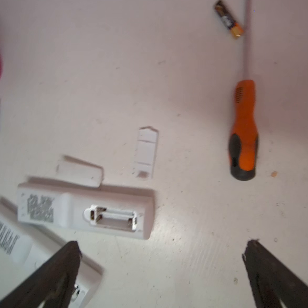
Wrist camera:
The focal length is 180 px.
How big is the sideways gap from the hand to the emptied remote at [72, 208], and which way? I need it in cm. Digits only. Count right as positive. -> -11.0
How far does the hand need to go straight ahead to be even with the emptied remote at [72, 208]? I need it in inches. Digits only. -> 4.2
